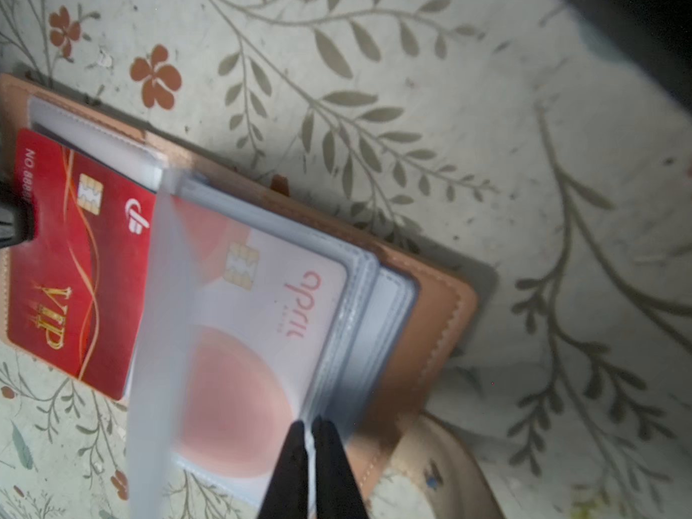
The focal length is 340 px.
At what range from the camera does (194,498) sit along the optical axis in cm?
13.9

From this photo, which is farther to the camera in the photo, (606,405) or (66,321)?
(66,321)

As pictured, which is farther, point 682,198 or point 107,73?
point 107,73

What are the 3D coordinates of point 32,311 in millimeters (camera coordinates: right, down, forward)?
(-118, 18, 116)

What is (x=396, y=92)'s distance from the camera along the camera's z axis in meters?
0.078

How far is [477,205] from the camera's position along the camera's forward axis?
0.265ft

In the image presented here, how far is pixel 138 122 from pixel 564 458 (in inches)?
5.78

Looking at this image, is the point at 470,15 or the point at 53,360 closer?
the point at 470,15

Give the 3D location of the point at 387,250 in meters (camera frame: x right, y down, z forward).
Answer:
(0.010, -0.002, 0.086)

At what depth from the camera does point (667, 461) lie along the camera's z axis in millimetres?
88

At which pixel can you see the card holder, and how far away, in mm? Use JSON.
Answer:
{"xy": [438, 320], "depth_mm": 87}

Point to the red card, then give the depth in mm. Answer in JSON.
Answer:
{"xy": [74, 264], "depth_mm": 107}

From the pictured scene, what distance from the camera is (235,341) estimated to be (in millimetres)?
96

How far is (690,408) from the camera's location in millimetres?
83

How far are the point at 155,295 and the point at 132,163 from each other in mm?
38

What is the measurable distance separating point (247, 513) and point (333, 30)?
0.158m

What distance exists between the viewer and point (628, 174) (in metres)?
0.073

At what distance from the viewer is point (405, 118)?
0.079 m

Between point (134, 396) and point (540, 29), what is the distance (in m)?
0.154
